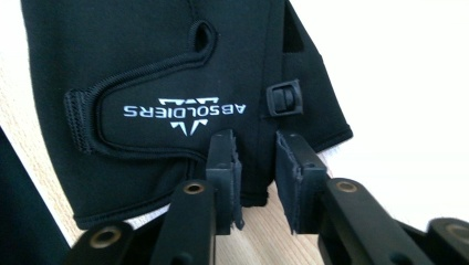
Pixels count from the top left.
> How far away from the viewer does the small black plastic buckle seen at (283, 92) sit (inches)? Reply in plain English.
The small black plastic buckle seen at (283, 92) appears at a camera distance of 3.5 in.
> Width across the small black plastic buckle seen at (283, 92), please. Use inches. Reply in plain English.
The small black plastic buckle seen at (283, 92) is roughly 0.5 in across.
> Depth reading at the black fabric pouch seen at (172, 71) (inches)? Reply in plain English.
The depth of the black fabric pouch seen at (172, 71) is 3.6 in.
